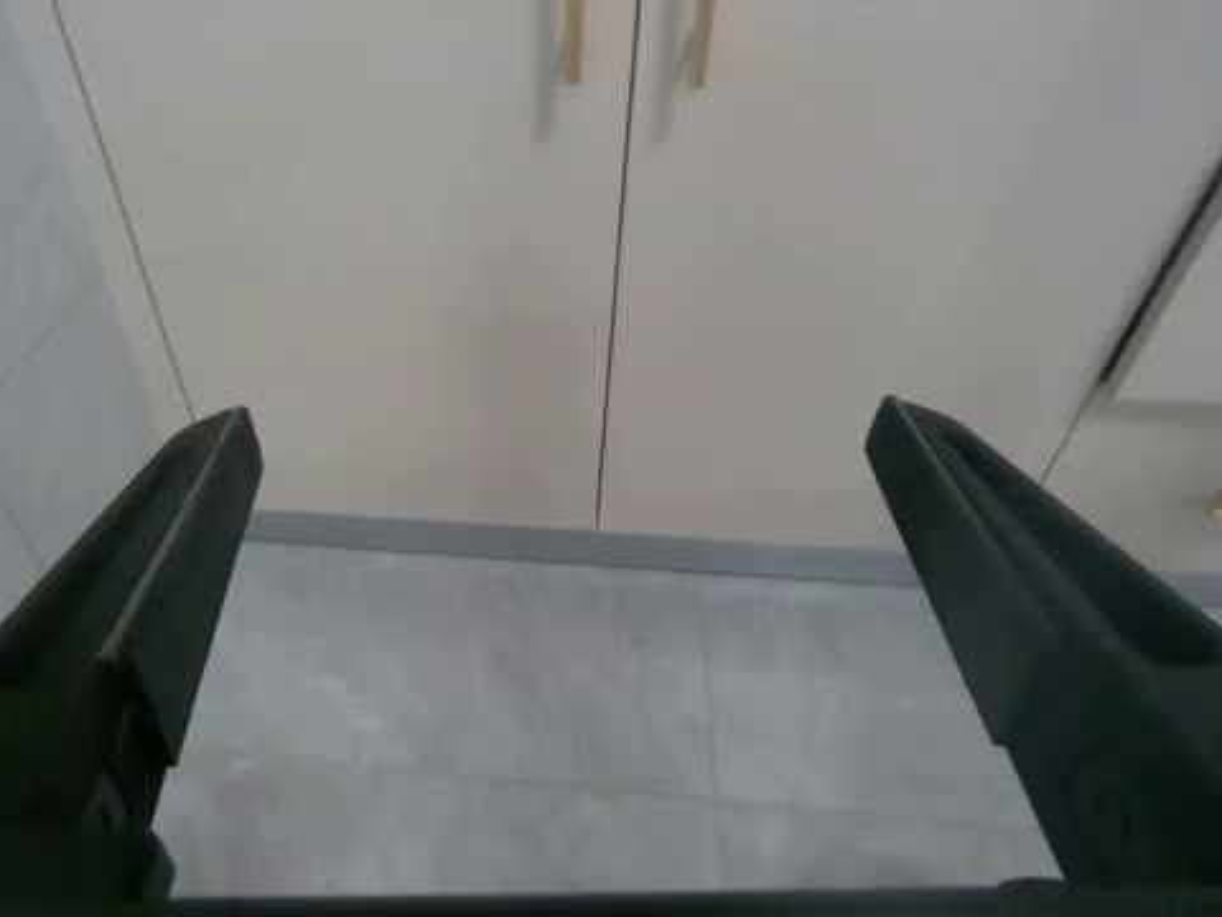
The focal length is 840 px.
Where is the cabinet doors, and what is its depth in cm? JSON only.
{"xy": [385, 230], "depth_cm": 66.7}
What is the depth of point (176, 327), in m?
0.746
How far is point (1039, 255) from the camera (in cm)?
63.0
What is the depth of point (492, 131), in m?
0.605
